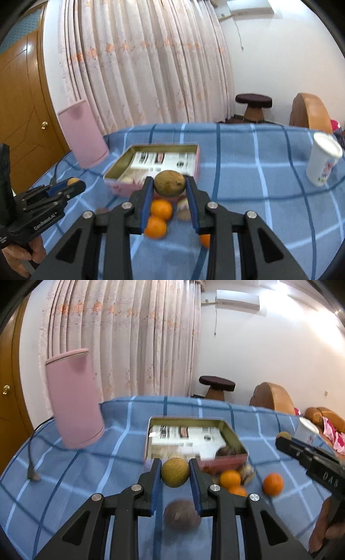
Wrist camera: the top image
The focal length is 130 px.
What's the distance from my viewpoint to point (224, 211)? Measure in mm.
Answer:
Around 69 mm.
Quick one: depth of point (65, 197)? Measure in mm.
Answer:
About 120 mm from the camera.
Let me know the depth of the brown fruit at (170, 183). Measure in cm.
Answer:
Its depth is about 11.0 cm.
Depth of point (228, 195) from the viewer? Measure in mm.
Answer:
It's 223 mm away.
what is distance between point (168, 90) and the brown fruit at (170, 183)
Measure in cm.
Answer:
Somewhere around 140.0 cm.
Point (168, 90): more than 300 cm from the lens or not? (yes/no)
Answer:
no
